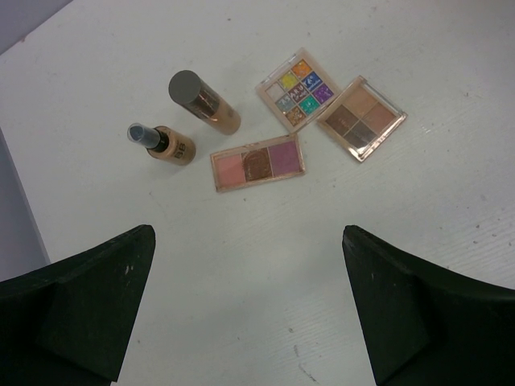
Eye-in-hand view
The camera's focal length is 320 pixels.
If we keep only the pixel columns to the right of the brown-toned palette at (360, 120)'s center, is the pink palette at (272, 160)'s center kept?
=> no
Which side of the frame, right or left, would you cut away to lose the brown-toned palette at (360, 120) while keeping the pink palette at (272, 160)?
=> right
